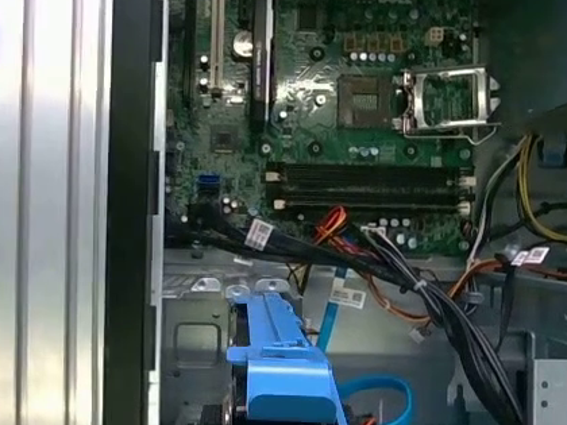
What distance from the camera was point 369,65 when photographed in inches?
16.86

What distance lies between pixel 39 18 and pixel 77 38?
3.4 cm

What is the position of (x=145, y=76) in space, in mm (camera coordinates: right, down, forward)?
(-67, -66, 255)

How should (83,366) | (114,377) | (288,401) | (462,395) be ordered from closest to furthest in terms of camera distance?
(288,401)
(114,377)
(462,395)
(83,366)

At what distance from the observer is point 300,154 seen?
16.56 inches

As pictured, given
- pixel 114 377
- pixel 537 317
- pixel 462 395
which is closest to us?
pixel 114 377

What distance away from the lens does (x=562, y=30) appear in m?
0.34

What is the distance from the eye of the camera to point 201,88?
41.1cm

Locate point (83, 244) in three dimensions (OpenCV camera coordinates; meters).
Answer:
(-0.161, 0.026, 0.419)

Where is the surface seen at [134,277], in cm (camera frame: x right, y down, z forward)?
(-7.1, 3.1, 25.1)

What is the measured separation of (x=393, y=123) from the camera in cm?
42.8

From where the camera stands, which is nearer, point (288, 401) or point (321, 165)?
point (288, 401)

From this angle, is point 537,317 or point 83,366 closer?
point 537,317

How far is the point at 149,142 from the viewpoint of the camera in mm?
256

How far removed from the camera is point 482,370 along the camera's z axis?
1.067 ft

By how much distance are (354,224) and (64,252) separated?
23.0 centimetres

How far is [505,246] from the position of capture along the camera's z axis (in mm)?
443

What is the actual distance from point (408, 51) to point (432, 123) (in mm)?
60

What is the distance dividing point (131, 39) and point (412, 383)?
1.113ft

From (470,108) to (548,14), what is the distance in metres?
0.09

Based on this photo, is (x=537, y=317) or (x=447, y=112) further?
(x=447, y=112)

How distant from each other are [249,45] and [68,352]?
28.4 centimetres

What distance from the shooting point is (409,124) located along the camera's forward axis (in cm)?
42.6
